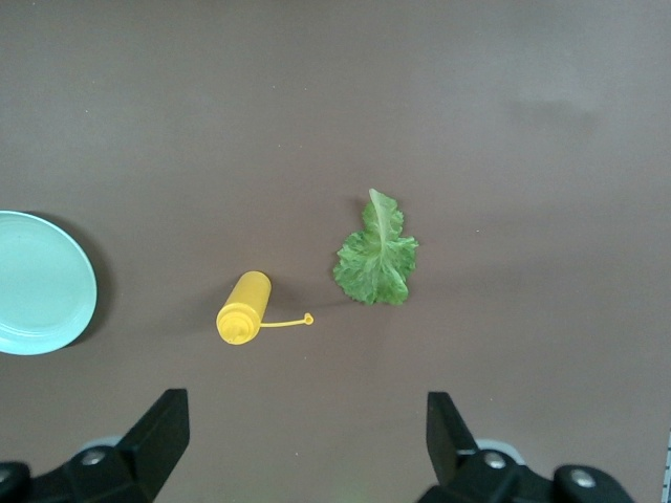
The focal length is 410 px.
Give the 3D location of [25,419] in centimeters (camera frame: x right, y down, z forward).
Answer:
(-46.7, 24.9, 60.1)

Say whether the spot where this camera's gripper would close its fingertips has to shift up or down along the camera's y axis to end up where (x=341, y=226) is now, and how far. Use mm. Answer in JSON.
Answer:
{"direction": "up", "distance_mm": 96}

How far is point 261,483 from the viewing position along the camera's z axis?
2.168ft

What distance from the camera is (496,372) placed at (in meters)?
0.644

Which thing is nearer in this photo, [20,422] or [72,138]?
[72,138]

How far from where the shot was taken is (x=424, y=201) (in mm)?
571

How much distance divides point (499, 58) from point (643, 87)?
212 mm

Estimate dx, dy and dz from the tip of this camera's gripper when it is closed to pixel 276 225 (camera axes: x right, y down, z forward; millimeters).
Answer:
(-75, -97, 398)

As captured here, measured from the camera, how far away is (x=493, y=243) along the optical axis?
1.947 feet

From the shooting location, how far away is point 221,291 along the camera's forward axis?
1.895 ft

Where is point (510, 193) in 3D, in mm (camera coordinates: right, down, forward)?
(246, -85, 578)

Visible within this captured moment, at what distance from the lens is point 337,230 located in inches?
22.49

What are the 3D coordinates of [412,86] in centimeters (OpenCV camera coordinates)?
(9.8, -22.0, 53.3)

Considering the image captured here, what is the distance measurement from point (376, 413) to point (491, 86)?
51.1cm

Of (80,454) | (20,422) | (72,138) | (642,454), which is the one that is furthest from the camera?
(642,454)

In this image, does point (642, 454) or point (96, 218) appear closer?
point (96, 218)

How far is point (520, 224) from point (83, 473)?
1.963 feet

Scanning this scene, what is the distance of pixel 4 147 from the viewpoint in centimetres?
51.2

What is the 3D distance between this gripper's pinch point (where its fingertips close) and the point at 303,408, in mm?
505

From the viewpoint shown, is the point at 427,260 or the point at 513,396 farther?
the point at 513,396

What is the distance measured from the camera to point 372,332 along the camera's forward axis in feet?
2.007

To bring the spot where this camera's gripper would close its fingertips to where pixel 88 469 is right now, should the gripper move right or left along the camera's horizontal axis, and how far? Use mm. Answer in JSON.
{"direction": "left", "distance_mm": 51}

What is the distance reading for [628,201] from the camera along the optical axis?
1.948ft

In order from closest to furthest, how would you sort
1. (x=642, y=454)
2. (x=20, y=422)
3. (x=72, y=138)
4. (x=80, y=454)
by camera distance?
(x=80, y=454)
(x=72, y=138)
(x=20, y=422)
(x=642, y=454)

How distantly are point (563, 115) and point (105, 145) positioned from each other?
2.023 ft

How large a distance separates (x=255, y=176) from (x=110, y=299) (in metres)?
0.269

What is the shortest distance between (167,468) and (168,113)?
487 millimetres
